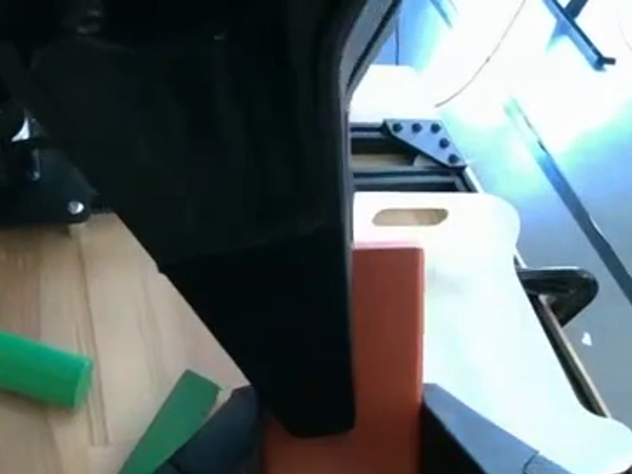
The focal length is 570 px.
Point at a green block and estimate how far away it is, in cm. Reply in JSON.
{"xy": [190, 401], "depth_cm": 33.5}
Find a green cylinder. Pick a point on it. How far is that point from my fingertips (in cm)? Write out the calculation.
Where the fingertips would meet: at (335, 409), depth ≈ 10.9 cm
Green cylinder: at (16, 365), depth ≈ 31.1 cm
Forward = object depth - fingertip depth = 31.1 - 10.9 = 20.2 cm
Right of the fingertips ≈ -15.7 cm
Down from the fingertips ≈ 1.0 cm
Distance = √(forward² + right² + down²) = √(20.2² + (-15.7)² + 1.0²) = 25.6 cm
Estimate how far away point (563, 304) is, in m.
0.46
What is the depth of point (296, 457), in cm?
10.1
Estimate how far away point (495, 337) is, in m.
0.41
